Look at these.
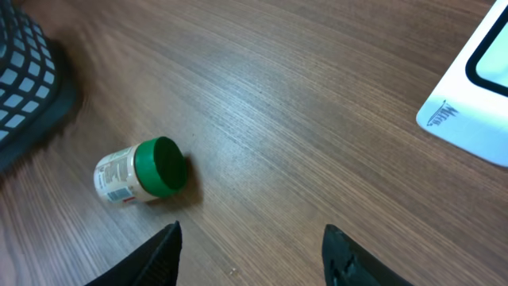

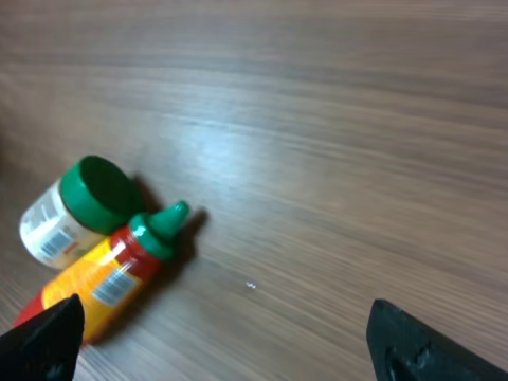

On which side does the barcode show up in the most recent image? left
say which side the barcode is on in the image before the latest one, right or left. left
